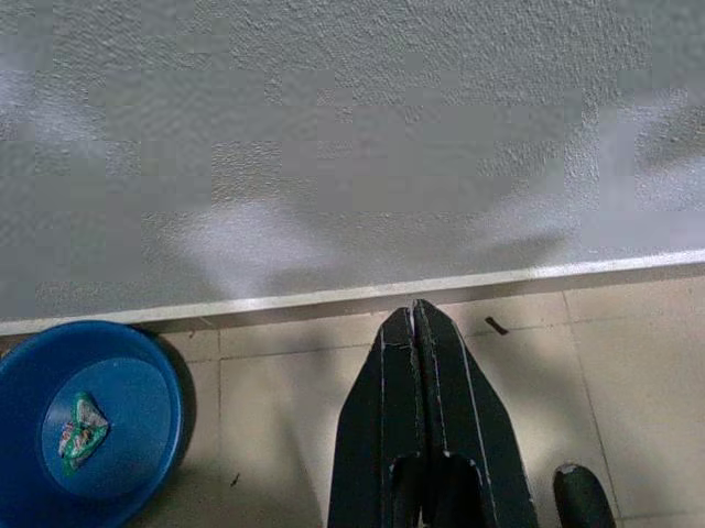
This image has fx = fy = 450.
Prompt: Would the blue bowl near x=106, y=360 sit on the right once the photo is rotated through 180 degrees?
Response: yes

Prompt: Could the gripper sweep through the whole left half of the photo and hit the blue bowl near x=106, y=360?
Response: yes

